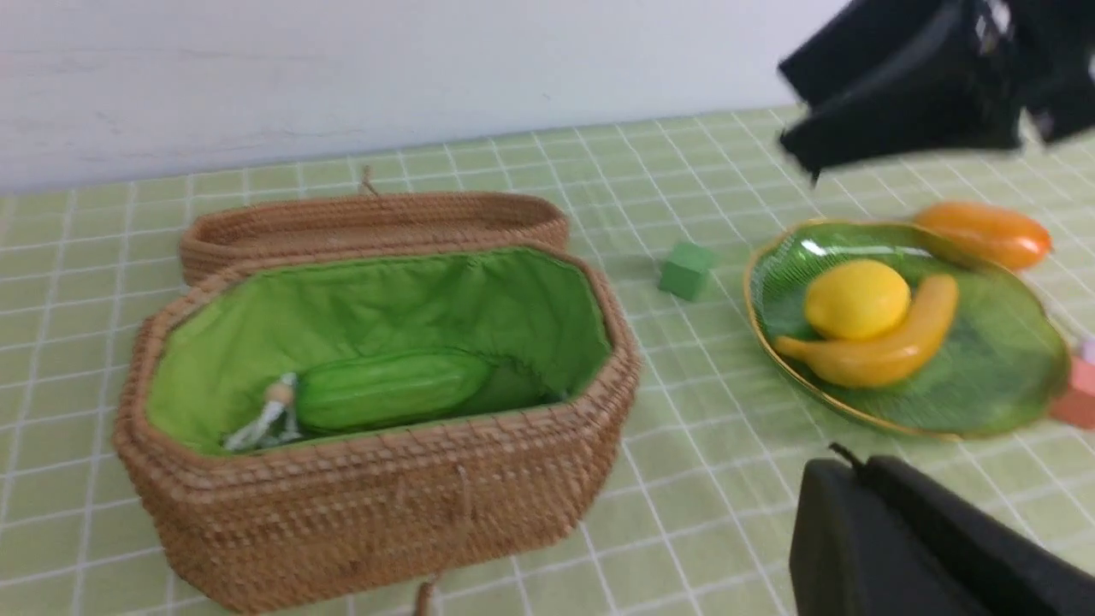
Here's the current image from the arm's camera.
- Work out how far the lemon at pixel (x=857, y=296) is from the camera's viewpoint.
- The lemon at pixel (x=857, y=296) sits about 57.8 cm away.
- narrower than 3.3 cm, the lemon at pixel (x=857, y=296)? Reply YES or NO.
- NO
